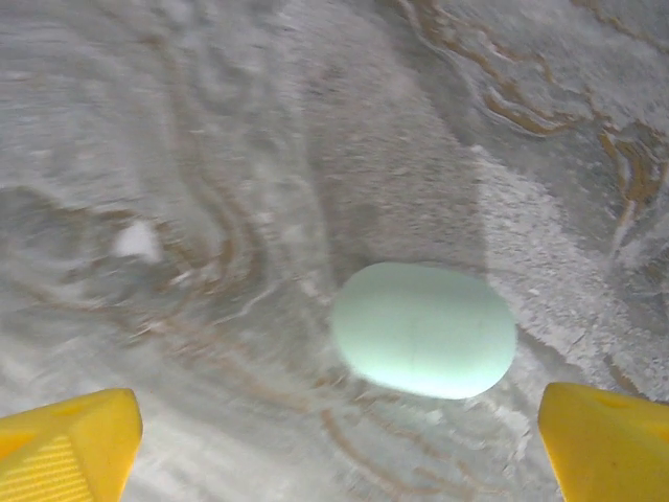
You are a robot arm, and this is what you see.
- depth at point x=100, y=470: 3.2in
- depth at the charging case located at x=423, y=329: 5.1in
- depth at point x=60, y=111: 7.4in
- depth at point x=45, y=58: 7.5in
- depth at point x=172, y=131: 7.0in
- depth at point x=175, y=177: 6.9in
